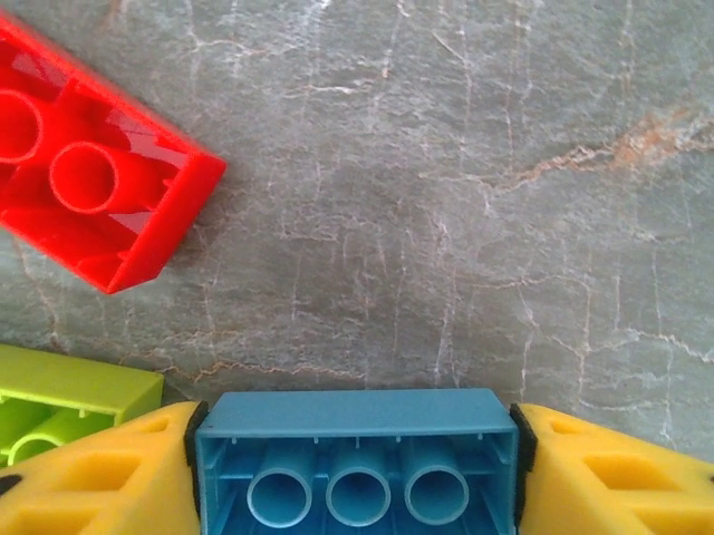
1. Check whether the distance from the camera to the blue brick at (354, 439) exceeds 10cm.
no
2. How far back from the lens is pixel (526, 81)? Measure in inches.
roughly 3.9in
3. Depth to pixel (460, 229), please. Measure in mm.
roughly 103mm
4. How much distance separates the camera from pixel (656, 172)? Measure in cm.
roughly 10.2cm
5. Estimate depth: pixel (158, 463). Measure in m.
roughly 0.070m
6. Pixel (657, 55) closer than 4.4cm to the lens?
no
